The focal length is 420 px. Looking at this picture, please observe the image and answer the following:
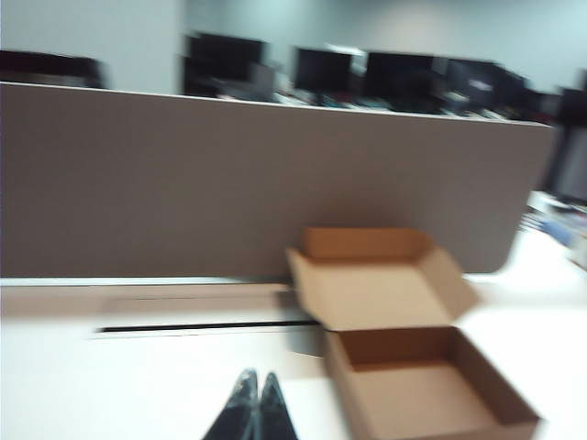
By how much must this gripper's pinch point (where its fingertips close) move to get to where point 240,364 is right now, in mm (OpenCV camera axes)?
(-78, 169, 506)

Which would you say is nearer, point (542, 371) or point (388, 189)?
point (542, 371)

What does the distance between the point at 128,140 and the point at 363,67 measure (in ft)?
11.99

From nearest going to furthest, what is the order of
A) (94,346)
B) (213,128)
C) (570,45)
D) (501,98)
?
(94,346) → (213,128) → (501,98) → (570,45)

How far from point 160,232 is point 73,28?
1878 mm

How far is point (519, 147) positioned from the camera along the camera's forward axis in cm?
78.5

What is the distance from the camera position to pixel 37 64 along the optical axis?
3.811ft

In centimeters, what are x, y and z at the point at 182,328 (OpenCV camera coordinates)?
(-18.9, 17.2, 66.6)

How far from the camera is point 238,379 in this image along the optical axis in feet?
1.88

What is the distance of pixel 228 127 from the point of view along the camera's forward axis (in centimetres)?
68.0

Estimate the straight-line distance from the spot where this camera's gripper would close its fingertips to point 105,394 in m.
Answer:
0.53

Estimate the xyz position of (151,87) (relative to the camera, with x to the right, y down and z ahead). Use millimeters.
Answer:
(-819, -733, 2292)

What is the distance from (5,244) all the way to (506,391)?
0.79 metres

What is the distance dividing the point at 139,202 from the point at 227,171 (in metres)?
0.16

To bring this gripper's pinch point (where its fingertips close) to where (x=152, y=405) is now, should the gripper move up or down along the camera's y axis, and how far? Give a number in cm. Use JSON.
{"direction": "down", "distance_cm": 19.1}

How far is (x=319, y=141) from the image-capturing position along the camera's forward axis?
28.15 inches

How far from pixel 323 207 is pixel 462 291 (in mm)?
277

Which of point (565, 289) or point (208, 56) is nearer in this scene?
point (565, 289)

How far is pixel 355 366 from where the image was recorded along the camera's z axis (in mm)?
616

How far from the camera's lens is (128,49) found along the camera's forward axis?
7.171 feet

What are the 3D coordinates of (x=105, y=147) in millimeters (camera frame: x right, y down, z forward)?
(-310, -117, 662)

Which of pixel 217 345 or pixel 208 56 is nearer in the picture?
pixel 217 345

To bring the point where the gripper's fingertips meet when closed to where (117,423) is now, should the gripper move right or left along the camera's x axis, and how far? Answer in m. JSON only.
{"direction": "left", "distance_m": 0.206}

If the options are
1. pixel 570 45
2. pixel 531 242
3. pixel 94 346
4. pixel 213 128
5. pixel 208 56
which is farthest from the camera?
pixel 570 45

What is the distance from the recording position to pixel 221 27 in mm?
4546

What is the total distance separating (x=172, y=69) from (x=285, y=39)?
8.792 feet

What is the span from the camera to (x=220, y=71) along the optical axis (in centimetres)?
399.5
